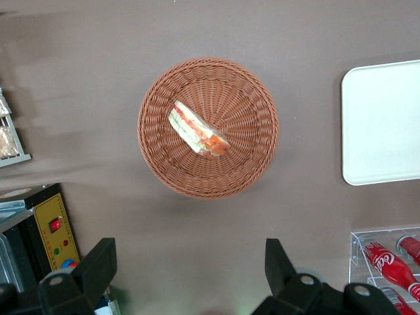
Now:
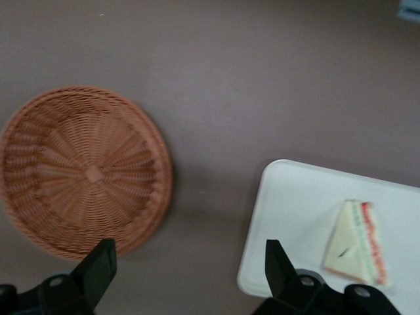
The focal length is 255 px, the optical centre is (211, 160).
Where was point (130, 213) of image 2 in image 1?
[245, 152]
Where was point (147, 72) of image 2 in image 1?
[225, 34]
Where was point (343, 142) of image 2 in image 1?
[403, 35]
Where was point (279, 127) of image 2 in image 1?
[344, 42]
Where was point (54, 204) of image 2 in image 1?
[185, 164]
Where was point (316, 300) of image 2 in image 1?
on the gripper
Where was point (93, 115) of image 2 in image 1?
[194, 83]
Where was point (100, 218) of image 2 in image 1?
[223, 164]
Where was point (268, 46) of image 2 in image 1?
out of view
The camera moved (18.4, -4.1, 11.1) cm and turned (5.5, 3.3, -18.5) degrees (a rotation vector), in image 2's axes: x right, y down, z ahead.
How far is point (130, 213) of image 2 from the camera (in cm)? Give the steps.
Match in image 1: (245, 152)
Lens distortion: small
With the camera's turn undone = (245, 152) rotated by (-5.5, -3.3, 18.5) degrees = (227, 185)
Parallax in x = 227 − 130 = 97 px
Pixels from centre = 227 − 211 = 16 px
Depth = (focal length × move right − pixels from centre × move ahead) / parallax = (255 × 18.4 − 16 × 11.1) / 97 = (4692 − 177.6) / 97 = 4514.4 / 97 = 46.5 cm
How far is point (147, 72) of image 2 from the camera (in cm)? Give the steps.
Match in image 1: (225, 34)
Lens distortion: small
With the camera's turn undone = (225, 34) rotated by (-5.5, -3.3, 18.5) degrees = (244, 71)
Parallax in x = 244 − 147 = 97 px
Pixels from centre = 244 − 211 = 33 px
Depth = (focal length × move right − pixels from centre × move ahead) / parallax = (255 × 18.4 − 33 × 11.1) / 97 = (4692 − 366.3) / 97 = 4325.7 / 97 = 44.6 cm
